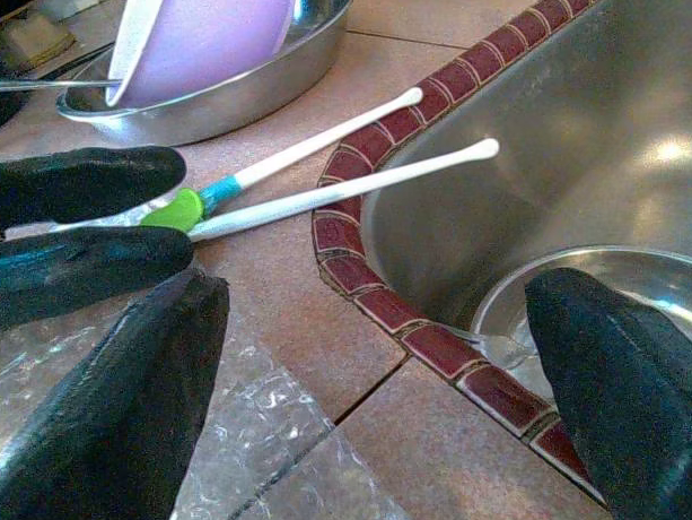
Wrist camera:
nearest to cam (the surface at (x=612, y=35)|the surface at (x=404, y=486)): The surface at (x=404, y=486).
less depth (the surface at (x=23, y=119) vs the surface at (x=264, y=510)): The surface at (x=264, y=510).
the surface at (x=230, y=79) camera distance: 7.8in.
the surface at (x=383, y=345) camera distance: 4.6in.
